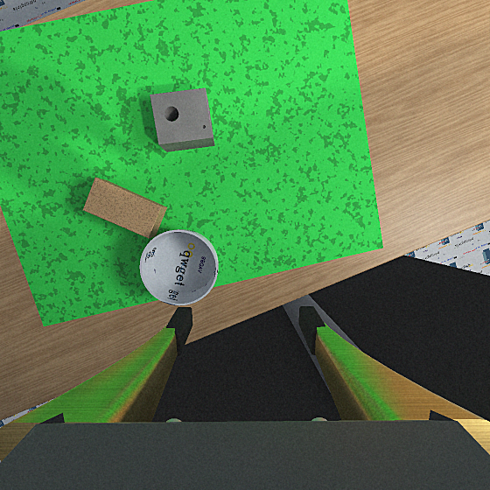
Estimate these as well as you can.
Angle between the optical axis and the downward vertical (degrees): 8
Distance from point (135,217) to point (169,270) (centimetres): 9.3
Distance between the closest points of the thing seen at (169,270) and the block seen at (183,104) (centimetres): 11.2
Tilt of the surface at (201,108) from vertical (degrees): 90
